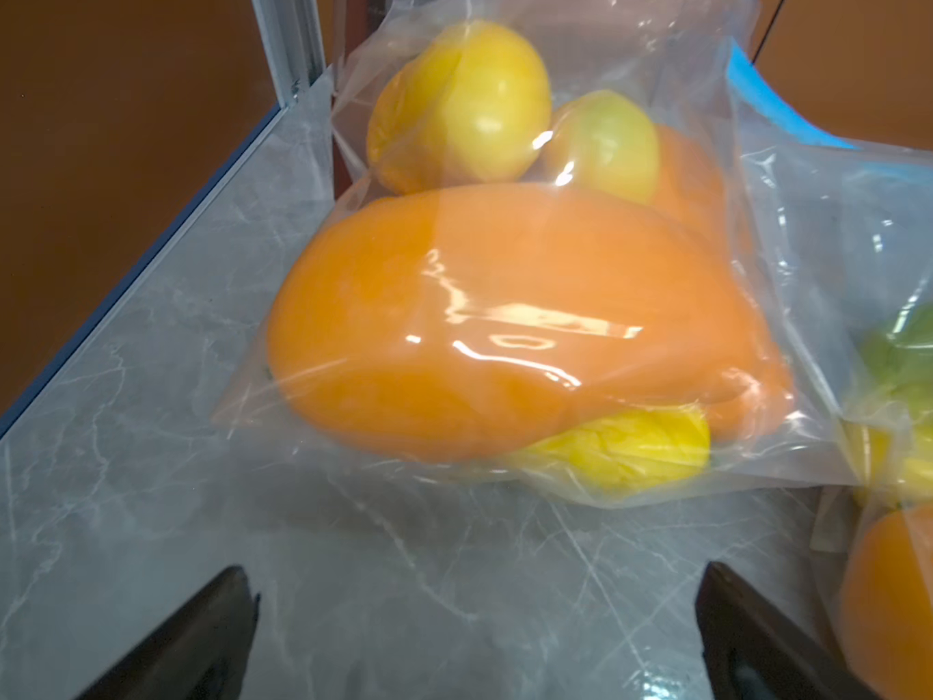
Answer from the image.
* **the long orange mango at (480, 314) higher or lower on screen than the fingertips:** higher
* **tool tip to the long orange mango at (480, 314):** 56 millimetres
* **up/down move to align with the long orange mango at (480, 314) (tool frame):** up: 40 millimetres
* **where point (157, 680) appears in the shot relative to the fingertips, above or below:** below
